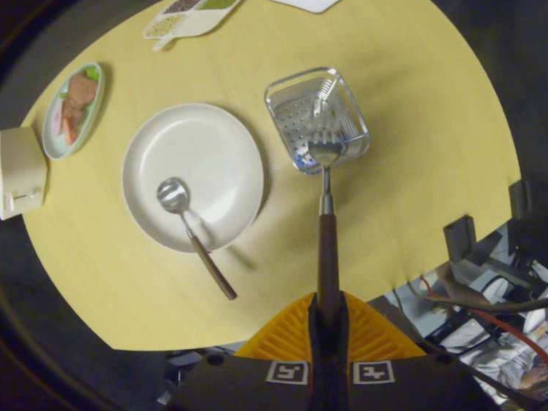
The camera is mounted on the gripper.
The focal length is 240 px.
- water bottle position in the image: not in view
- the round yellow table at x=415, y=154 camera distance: 29 cm
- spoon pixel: x=193, y=232
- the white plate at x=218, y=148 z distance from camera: 30 cm
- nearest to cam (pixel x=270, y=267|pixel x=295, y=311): pixel x=295, y=311
